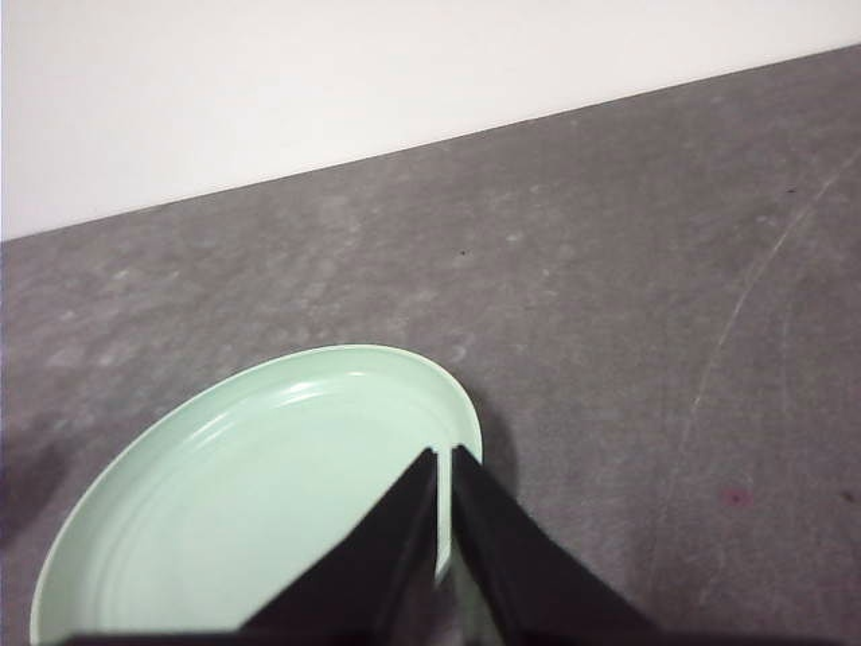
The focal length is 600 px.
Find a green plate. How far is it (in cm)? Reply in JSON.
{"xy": [222, 504], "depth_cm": 30.2}
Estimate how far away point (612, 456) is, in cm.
26.4
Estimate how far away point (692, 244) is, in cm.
38.4
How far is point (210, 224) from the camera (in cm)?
67.9
